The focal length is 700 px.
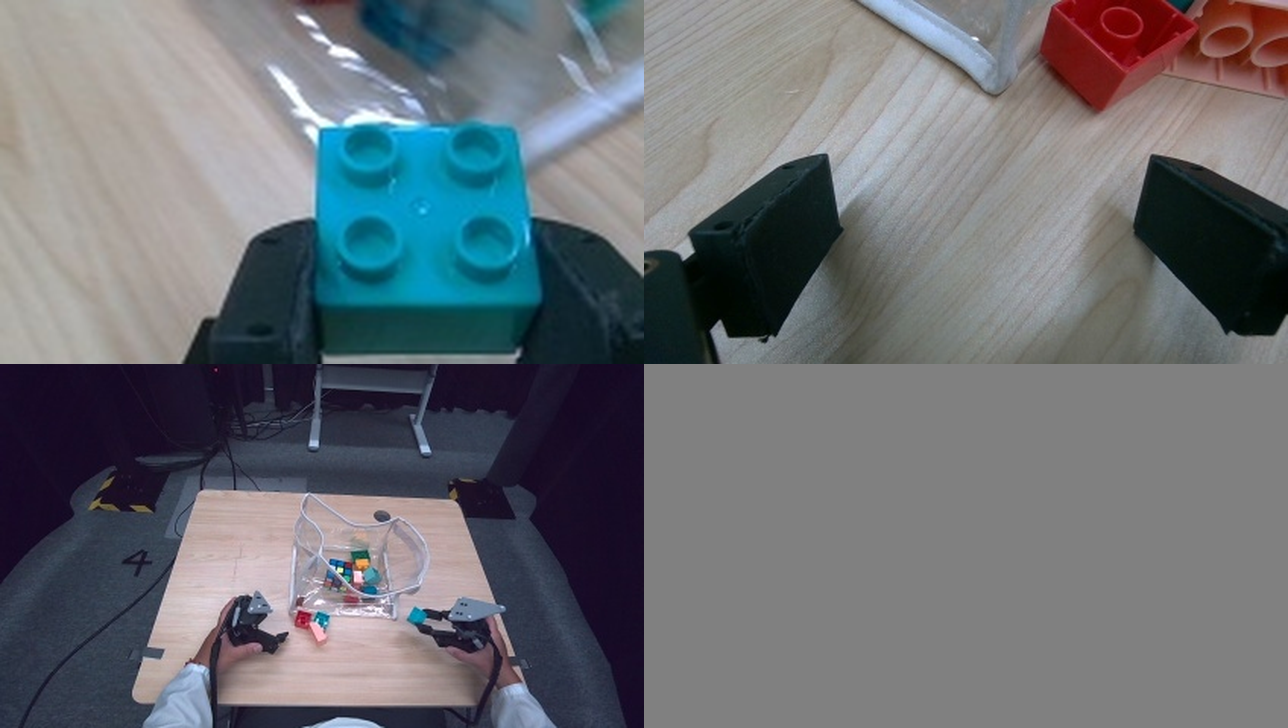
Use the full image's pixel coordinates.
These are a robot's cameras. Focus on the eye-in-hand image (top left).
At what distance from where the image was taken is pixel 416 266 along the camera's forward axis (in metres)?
0.094

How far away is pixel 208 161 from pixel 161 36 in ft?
0.174

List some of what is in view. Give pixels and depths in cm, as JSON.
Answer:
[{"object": "teal four-stud brick", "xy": [425, 240], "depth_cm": 9.6}]

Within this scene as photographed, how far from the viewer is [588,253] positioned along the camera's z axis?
0.087 meters

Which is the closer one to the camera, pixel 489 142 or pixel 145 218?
pixel 489 142

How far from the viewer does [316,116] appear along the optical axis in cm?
20.5

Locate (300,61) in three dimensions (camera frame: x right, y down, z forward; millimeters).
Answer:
(-6, -37, 219)

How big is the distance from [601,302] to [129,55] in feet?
0.574

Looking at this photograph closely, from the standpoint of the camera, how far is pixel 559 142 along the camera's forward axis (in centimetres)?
19.8

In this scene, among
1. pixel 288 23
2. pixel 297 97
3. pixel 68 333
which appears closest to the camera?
pixel 68 333

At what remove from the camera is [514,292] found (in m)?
0.091

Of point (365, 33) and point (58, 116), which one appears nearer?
point (58, 116)

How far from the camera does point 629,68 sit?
0.224 meters

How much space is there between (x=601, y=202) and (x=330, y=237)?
0.121m

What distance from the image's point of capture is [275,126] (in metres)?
0.203

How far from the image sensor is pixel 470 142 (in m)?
0.111

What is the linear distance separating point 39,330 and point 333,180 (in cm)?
9.2

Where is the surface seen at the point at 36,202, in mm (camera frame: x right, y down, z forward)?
(-72, 6, 182)
